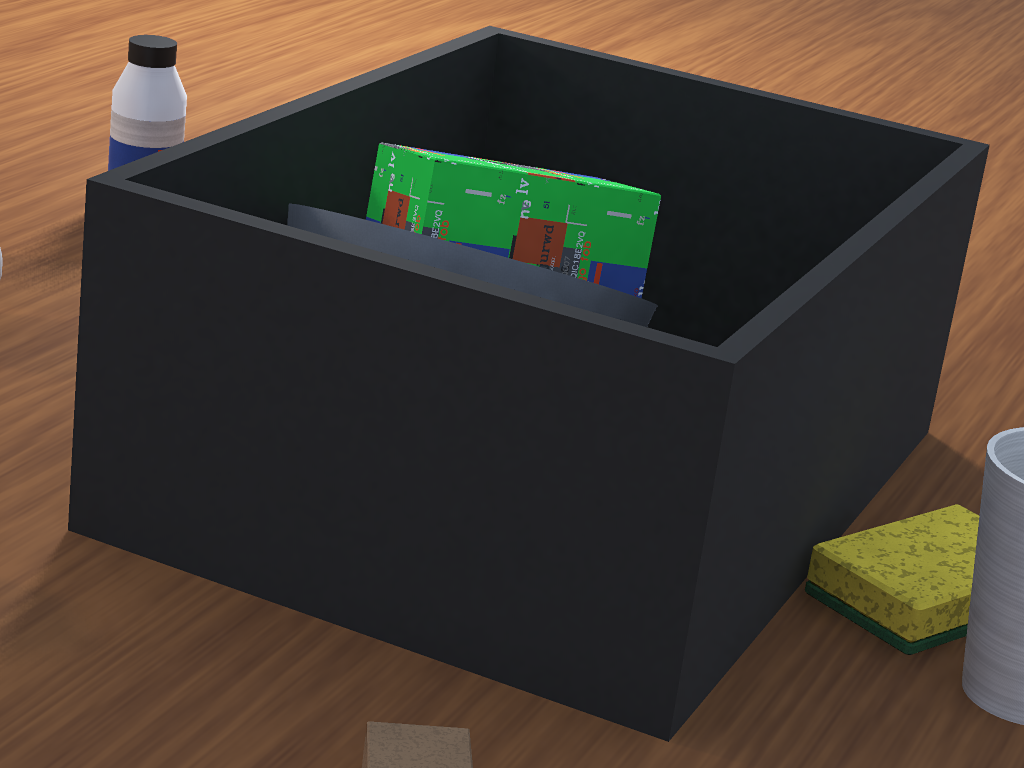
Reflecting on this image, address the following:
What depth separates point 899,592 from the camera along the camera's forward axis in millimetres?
1025

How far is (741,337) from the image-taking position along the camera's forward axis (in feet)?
2.929

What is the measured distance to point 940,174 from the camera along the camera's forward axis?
114.2cm

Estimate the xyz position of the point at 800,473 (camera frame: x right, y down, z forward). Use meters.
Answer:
(0.130, 0.040, 1.015)

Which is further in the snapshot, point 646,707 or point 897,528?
point 897,528

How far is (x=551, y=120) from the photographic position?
1.301m

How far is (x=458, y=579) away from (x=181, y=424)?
0.144 metres

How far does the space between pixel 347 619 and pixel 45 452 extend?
8.39 inches

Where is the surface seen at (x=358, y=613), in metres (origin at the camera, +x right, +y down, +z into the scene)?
(-0.067, 0.100, 0.980)

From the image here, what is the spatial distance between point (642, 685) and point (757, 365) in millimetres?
142

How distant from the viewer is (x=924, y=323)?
1.178 meters

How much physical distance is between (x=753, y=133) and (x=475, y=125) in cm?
16.5

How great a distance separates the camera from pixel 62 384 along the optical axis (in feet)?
3.891

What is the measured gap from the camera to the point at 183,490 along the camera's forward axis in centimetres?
100.0

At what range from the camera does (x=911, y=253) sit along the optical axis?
1102mm

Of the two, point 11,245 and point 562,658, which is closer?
point 562,658

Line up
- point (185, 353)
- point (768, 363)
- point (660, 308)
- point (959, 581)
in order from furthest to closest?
point (660, 308)
point (959, 581)
point (185, 353)
point (768, 363)
